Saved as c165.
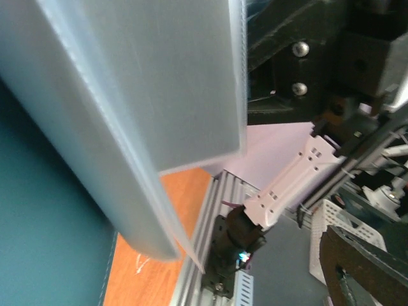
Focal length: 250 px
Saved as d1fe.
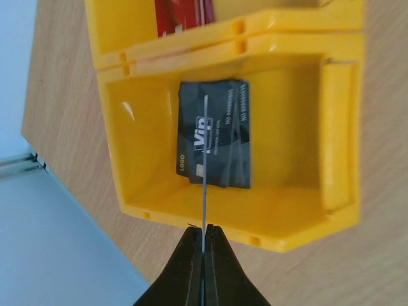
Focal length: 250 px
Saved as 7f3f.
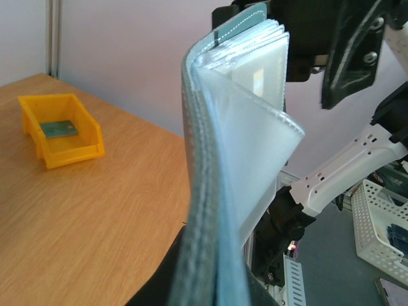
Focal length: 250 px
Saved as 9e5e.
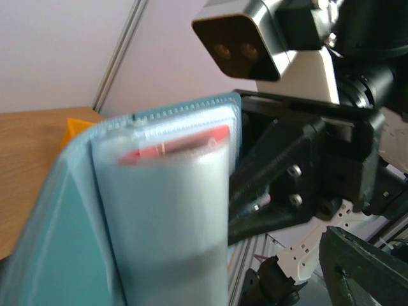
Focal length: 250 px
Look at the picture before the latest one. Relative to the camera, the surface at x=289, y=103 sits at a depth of 708 mm.
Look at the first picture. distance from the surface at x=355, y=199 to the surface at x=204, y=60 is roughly 1369 mm
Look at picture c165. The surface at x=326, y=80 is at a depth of 117 mm.
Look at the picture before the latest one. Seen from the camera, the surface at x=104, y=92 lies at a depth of 810 mm.
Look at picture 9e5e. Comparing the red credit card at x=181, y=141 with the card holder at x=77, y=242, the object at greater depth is the red credit card.
